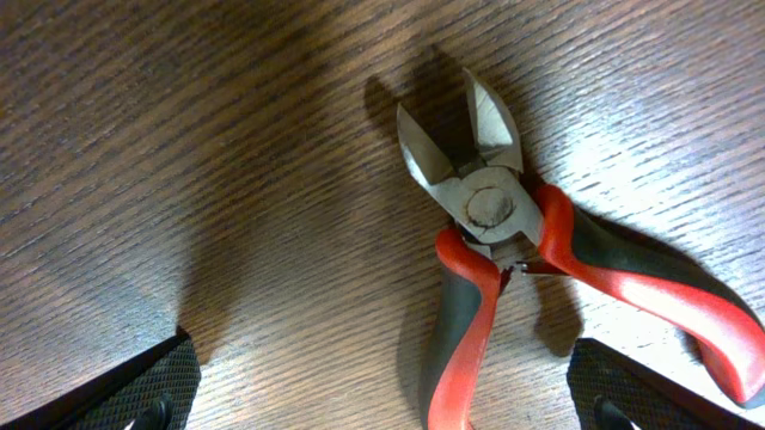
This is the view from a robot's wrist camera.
> how much do we translate the arm in the plane perpendicular to the gripper's axis to target the pliers
Report lengths in cm. Return JSON. Count right and down as positive.
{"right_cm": 5, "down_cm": -3}
